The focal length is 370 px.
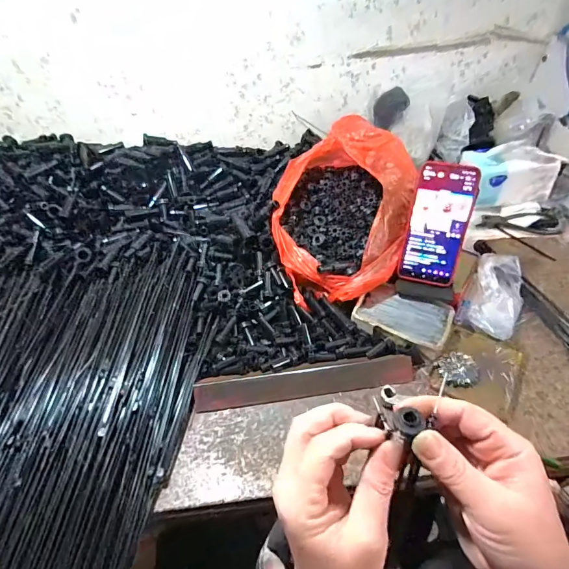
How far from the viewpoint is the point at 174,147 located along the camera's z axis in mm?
757

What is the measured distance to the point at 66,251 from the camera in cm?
62.3

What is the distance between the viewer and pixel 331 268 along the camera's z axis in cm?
53.0

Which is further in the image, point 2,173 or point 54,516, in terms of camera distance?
point 2,173

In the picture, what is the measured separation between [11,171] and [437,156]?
0.813 meters

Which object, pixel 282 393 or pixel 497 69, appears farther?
pixel 497 69

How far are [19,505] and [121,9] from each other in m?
0.732

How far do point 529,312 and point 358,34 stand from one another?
572 millimetres

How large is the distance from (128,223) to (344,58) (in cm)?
51.8

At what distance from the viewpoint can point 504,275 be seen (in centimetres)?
57.8

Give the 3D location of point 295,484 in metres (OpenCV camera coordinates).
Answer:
(0.007, 0.117, 0.215)

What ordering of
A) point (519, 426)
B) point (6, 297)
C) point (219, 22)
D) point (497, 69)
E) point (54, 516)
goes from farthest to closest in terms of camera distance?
point (497, 69), point (219, 22), point (6, 297), point (519, 426), point (54, 516)

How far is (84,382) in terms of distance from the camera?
0.471m

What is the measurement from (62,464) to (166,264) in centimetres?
29.8

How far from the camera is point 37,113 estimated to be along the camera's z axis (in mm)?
706

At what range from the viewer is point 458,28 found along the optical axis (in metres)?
0.692

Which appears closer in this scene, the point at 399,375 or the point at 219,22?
the point at 399,375

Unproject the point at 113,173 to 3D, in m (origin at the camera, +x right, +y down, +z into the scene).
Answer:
(-0.333, -0.217, 0.720)

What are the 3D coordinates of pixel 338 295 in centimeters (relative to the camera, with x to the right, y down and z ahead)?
(7.7, 1.5, 53.3)

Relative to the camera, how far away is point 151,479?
1.346ft

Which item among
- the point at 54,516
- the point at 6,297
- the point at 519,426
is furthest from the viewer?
the point at 6,297

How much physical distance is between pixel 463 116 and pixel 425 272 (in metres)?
0.366

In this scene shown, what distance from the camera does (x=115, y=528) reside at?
0.384 m
